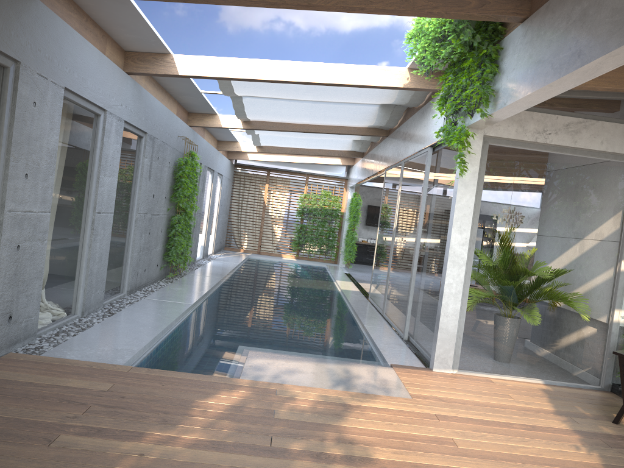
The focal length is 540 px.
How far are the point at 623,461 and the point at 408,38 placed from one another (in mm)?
4746

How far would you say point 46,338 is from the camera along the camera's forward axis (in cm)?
543

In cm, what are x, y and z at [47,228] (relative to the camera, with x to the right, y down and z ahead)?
(-256, -5, 523)

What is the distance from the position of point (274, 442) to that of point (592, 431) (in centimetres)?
287

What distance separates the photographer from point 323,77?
23.4 feet

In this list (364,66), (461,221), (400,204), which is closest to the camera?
(461,221)

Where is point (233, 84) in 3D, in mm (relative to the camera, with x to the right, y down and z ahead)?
(-1158, -2213, 7994)

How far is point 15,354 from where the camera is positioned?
15.6 feet

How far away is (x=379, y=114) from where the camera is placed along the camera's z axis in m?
9.92

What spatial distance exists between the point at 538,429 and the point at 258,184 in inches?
633

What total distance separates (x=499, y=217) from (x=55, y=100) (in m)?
4.70

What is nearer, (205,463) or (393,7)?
(205,463)

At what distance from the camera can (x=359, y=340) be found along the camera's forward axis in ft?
24.6

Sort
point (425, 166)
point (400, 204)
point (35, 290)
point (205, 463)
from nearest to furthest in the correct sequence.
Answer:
1. point (205, 463)
2. point (35, 290)
3. point (425, 166)
4. point (400, 204)

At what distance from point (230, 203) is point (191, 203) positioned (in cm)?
838

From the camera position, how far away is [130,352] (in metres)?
5.28

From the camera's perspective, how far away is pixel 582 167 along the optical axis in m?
6.02

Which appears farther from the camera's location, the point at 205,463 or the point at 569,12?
the point at 569,12

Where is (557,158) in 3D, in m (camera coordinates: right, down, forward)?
(2.73, -0.84, 6.00)

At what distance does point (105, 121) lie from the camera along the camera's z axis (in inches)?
252

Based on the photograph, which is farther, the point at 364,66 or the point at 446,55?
the point at 364,66

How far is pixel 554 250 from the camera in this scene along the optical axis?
604 cm

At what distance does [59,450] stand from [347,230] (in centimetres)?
1517
